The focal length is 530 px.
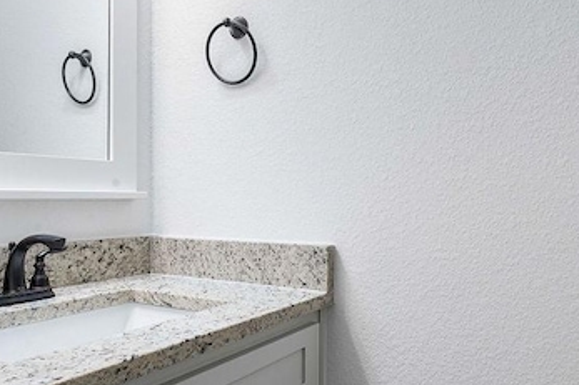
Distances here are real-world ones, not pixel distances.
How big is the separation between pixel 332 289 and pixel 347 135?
35 centimetres

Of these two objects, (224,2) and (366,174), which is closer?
(366,174)

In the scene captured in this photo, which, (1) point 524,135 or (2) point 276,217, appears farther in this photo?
(2) point 276,217

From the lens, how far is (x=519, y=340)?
3.25 feet

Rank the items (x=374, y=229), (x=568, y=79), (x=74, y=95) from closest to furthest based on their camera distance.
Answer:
(x=568, y=79)
(x=374, y=229)
(x=74, y=95)

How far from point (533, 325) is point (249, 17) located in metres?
0.95

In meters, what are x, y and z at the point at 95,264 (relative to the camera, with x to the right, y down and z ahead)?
(-0.48, 0.18, 1.36)

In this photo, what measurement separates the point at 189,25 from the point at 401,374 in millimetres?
1019

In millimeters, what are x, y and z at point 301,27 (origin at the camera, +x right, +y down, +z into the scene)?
(30, -383, 1256)

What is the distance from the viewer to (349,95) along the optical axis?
1.19 metres

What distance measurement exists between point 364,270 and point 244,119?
0.48 m

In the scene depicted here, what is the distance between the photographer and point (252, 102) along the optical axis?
4.34 feet

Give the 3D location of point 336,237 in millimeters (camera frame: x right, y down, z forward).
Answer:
(108, 103, 1202)

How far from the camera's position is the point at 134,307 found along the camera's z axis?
1.26 m

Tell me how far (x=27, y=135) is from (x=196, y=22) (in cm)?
50

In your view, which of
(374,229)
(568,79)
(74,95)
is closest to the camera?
(568,79)

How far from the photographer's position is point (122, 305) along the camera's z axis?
1.25 meters

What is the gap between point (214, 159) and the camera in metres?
1.39

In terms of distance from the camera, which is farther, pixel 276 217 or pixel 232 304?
pixel 276 217

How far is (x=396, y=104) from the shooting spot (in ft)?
3.71

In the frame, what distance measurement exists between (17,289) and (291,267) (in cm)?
57

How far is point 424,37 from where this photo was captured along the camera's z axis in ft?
3.62

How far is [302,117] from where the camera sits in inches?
49.1
